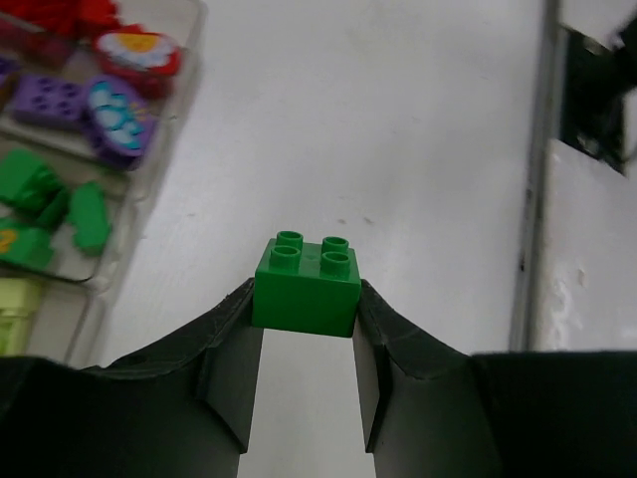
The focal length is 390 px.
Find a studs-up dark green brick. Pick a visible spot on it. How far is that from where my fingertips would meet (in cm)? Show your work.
Where the fingertips would meet: pixel (305, 287), depth ≈ 14.9 cm
Studs-up dark green brick: pixel (306, 283), depth ≈ 12.3 cm
Forward = object depth − fingertip depth = 12.3 − 14.9 = -2.6 cm
Right of the fingertips ≈ 0.1 cm
Down from the fingertips ≈ -0.4 cm
Straight-line distance = √(forward² + right² + down²) = √((-2.6)² + 0.1² + (-0.4)²) = 2.6 cm
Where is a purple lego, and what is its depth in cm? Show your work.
Pixel: (47, 102)
Edges: (44, 125), (54, 77)
Apparent span = √((54 − 44)² + (125 − 77)²) = 49 px
Real span ≈ 3.8 cm
Distance from the camera = focal length × real span ÷ apparent span = 390 × 3.8 ÷ 49 = 30.2 cm
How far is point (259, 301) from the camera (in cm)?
12.5
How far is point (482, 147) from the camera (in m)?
0.458
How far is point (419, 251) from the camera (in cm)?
39.3
